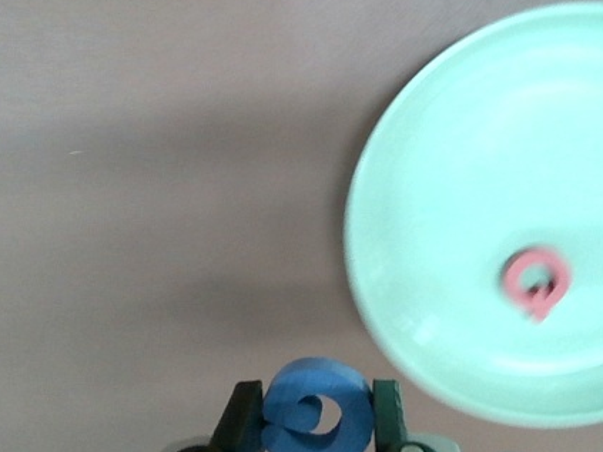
Comparing point [208, 424] with the blue letter at pixel [317, 415], the object at greater depth is point [208, 424].
Weighing point [224, 432] against point [543, 124] for camera distance, the nearer is point [224, 432].
Of point [600, 54] and point [33, 89], the more remote from the camera is point [33, 89].
The actual distance between point [224, 432] and the blue letter at pixel [317, 415] is close to thirty millimetres.
Measured from the camera, point [160, 17] is two hundred fifty-seven millimetres away.
The camera depth at point [16, 44] is two hundred sixty-nine millimetres.
